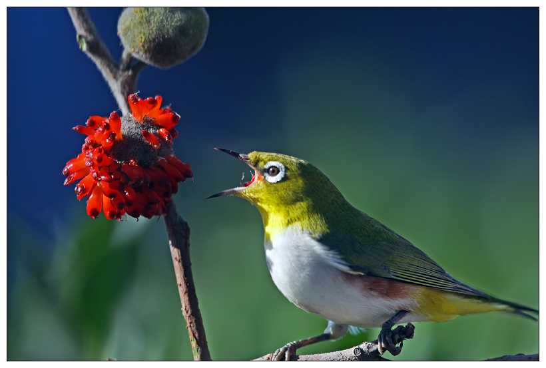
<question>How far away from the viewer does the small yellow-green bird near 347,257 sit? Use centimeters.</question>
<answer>About 22.2 centimeters.</answer>
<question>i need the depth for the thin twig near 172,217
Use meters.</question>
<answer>About 0.202 meters.</answer>
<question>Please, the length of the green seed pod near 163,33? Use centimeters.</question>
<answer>About 2.5 centimeters.</answer>
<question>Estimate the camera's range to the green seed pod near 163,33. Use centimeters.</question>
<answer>About 21.5 centimeters.</answer>
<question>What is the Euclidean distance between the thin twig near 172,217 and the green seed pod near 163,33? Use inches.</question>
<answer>About 2.1 inches.</answer>
